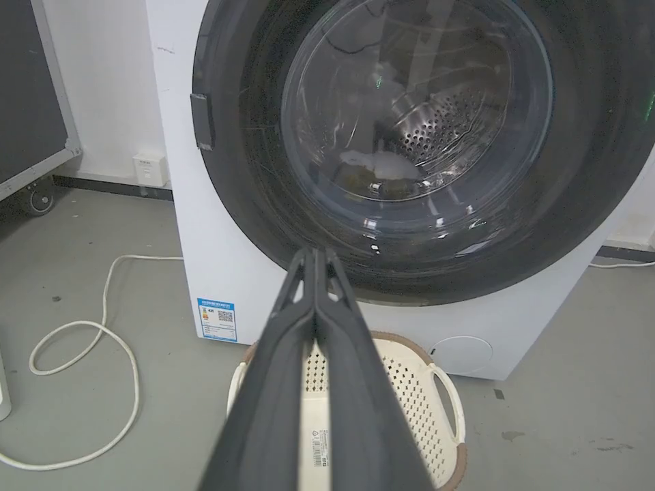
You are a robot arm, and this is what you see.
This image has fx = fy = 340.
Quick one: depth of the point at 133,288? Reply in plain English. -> It's roughly 80.0 centimeters from the lens.
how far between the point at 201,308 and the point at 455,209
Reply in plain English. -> Best guess: 46.4 centimeters.
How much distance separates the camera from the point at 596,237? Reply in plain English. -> I'd estimate 45.1 centimeters.
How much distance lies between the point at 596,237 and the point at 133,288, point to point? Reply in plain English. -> About 91.6 centimeters, straight-line.
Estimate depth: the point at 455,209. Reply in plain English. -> 46.6 centimeters.
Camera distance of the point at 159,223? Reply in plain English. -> Roughly 103.6 centimeters.
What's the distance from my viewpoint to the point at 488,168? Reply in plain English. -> Roughly 44.1 centimeters.
